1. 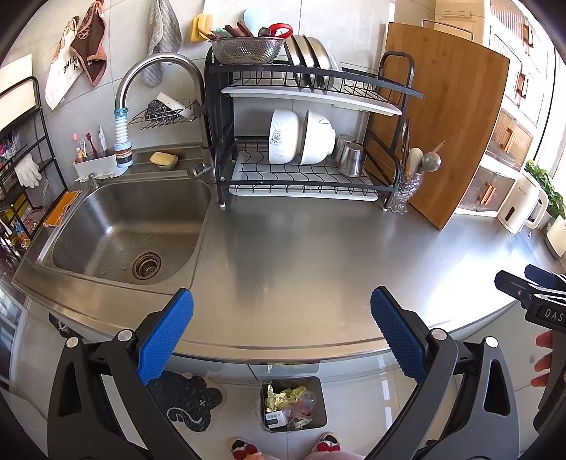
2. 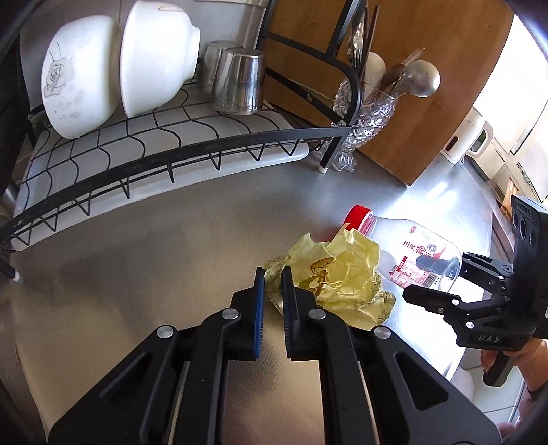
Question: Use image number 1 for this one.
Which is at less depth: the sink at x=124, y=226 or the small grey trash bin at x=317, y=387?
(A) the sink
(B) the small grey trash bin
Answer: B

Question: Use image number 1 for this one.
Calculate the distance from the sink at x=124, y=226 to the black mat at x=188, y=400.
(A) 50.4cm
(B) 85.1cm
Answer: B

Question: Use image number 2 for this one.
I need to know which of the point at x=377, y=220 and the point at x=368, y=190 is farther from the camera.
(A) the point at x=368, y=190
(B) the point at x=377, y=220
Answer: A

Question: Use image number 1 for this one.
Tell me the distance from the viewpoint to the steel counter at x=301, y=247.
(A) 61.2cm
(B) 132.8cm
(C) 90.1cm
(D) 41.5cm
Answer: D

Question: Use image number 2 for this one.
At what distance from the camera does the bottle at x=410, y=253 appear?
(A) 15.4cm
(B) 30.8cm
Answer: A

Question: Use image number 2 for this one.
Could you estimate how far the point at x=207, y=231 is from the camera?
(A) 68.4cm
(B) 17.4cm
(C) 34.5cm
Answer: B

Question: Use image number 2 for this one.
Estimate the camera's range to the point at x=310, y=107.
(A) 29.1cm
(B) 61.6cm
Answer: A

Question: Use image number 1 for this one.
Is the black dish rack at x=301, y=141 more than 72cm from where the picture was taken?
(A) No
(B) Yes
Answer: A

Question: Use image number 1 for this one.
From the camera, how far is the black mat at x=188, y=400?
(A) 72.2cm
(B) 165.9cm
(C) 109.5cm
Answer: A

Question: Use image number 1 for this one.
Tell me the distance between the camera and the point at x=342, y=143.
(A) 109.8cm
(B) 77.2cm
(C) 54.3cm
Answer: C

